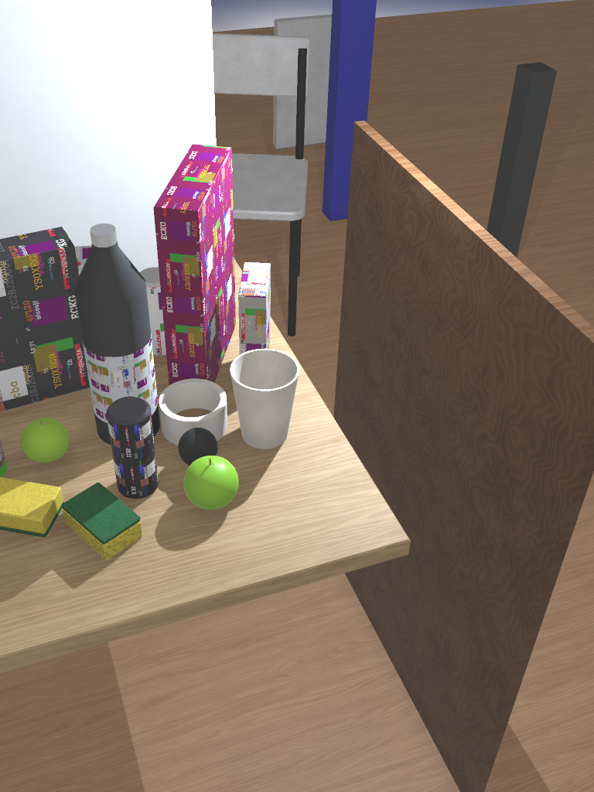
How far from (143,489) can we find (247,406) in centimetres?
17.1

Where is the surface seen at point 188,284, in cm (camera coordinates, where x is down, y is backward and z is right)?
(-14.8, -114.2, -14.4)

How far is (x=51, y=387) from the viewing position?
1250 millimetres

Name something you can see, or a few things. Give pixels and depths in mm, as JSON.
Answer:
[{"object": "can", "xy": [133, 447], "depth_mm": 1048}, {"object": "cup", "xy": [264, 405], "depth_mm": 1125}]

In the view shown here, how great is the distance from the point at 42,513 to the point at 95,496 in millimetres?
65

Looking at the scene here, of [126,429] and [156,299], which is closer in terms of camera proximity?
[126,429]

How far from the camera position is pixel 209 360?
124.1 centimetres

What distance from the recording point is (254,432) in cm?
116.8

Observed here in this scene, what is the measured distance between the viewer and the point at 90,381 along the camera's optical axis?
3.723 ft

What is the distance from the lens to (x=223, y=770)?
1.731 m

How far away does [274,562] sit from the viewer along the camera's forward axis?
1.035 m

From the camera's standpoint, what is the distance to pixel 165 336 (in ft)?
3.948

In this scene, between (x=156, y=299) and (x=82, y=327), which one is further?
(x=156, y=299)

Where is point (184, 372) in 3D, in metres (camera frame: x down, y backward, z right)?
(-0.034, -1.239, -0.162)

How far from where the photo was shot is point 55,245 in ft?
3.719

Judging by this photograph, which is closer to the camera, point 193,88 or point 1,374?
point 1,374

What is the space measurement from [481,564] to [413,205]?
1.950 feet

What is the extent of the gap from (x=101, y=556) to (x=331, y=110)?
8.554 ft
